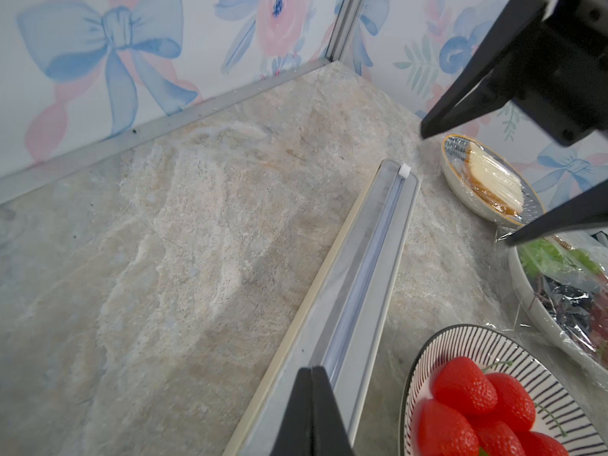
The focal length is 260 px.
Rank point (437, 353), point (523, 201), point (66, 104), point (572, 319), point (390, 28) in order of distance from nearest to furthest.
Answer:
point (437, 353), point (66, 104), point (572, 319), point (523, 201), point (390, 28)

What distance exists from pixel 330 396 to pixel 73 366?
0.167 meters

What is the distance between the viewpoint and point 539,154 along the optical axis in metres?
0.548

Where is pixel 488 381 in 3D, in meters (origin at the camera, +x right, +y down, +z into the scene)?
(0.143, 0.111, 0.191)

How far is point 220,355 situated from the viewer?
182 mm

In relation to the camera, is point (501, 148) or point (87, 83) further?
point (501, 148)

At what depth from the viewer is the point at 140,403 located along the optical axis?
0.155 meters

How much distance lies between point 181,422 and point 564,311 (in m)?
0.382

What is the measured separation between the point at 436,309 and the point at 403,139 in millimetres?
322

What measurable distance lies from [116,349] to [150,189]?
0.130m

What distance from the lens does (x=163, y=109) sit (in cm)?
31.8

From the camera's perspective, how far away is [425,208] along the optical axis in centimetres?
37.3

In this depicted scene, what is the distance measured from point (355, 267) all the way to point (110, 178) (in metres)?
0.225

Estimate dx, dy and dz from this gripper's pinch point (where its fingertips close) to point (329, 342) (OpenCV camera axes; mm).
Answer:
(12, 11, 54)

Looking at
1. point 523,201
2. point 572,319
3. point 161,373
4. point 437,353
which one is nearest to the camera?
point 161,373

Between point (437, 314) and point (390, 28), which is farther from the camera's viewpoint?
point (390, 28)

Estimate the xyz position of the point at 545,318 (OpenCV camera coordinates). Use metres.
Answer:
(0.265, 0.093, 0.269)

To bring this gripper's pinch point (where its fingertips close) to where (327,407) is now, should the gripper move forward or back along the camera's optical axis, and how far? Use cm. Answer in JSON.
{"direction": "back", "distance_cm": 2.3}

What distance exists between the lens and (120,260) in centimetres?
19.6

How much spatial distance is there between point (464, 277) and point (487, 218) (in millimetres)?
136

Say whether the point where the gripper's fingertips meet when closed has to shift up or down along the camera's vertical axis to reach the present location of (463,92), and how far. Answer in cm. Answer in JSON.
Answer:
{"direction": "up", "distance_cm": 12.7}

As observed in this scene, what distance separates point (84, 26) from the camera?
0.213 m

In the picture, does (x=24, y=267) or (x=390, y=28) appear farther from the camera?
(x=390, y=28)

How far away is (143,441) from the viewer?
0.146 metres

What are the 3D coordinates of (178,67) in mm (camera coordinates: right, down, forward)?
(-146, -176, 306)

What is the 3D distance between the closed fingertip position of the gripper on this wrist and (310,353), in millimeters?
50

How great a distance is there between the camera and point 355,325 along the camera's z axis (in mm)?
160
